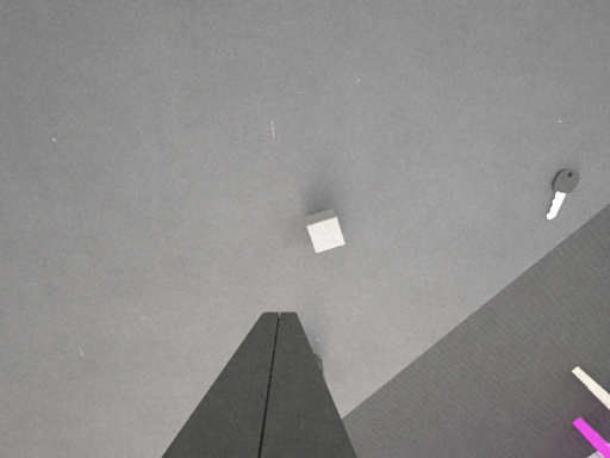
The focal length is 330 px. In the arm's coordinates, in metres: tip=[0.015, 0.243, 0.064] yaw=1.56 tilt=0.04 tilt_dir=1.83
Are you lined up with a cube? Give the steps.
Cube: pixel (324, 230)
Spot straight below the gripper: (284, 218)
Offset right in the picture: about 0.030 m
Offset up in the picture: about -0.003 m
Picture right, in the arm's axes = (cos(yaw), sin(yaw)) = (cos(1.56), sin(1.56)) = (0.011, 1.000)
Picture up, in the arm's axes = (-sin(yaw), cos(yaw)) = (-1.000, 0.011)
Move = offset right * picture right + offset up * picture up = 0.030 * (0.011, 1.000) + (-0.003) * (-1.000, 0.011) = (0.003, 0.030) m
New position = tip + move = (0.015, 0.243) + (0.003, 0.030) = (0.018, 0.273) m
Length of the move = sqrt(0.003^2 + 0.030^2) = 0.030 m
Lined up (within 0.02 m)? 0.030 >= 0.02, so no
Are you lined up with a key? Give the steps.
Key: pixel (561, 189)
Spot straight below the gripper: (284, 218)
Offset right in the picture: about 0.221 m
Offset up in the picture: about 0.022 m
Picture right, in the arm's axes = (cos(yaw), sin(yaw)) = (cos(1.56), sin(1.56)) = (0.011, 1.000)
Picture up, in the arm's axes = (-sin(yaw), cos(yaw)) = (-1.000, 0.011)
Move = offset right * picture right + offset up * picture up = 0.221 * (0.011, 1.000) + 0.022 * (-1.000, 0.011) = (-0.020, 0.221) m
New position = tip + move = (0.015, 0.243) + (-0.020, 0.221) = (-0.005, 0.464) m
Length of the move = sqrt((-0.020)^2 + 0.221^2) = 0.222 m
Lined up (within 0.02 m)? 0.222 >= 0.02, so no
